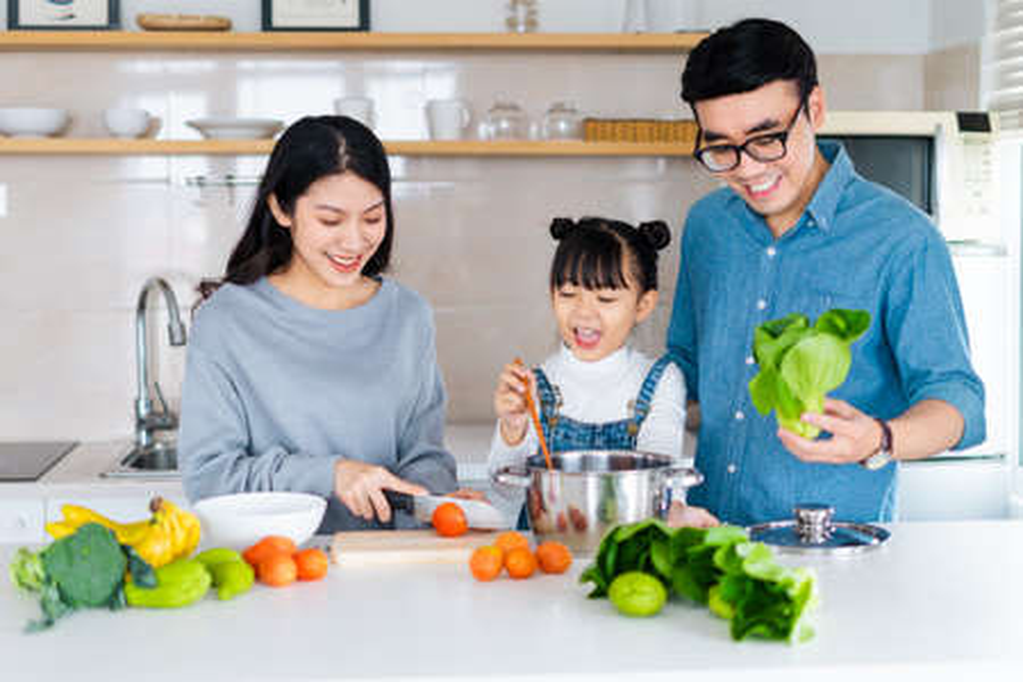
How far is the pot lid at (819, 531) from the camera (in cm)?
164.5
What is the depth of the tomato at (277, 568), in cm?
144.6
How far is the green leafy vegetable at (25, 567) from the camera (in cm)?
135.7
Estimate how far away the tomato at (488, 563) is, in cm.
146.7
